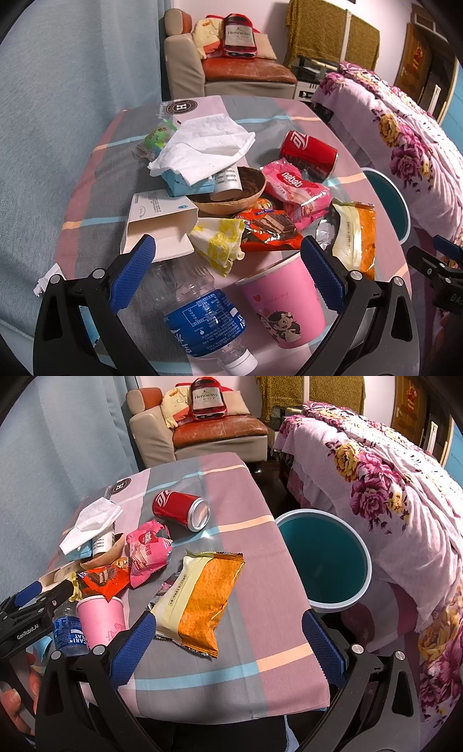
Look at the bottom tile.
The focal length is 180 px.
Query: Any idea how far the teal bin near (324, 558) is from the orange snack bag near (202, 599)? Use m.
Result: The distance separating the teal bin near (324, 558) and the orange snack bag near (202, 599) is roughly 0.378m.
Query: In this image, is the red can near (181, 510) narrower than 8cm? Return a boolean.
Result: true
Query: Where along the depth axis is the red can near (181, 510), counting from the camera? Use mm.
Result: The red can near (181, 510) lies at roughly 255mm from the camera.
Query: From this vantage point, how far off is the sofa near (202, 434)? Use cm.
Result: Seen from the camera, the sofa near (202, 434) lies at a depth of 93.3cm.
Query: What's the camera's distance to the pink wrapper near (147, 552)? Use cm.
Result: In camera coordinates, the pink wrapper near (147, 552) has a depth of 22.9cm.
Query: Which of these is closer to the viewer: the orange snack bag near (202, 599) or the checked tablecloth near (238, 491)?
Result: In this photo, of the orange snack bag near (202, 599) and the checked tablecloth near (238, 491), the one closer to the camera is the orange snack bag.
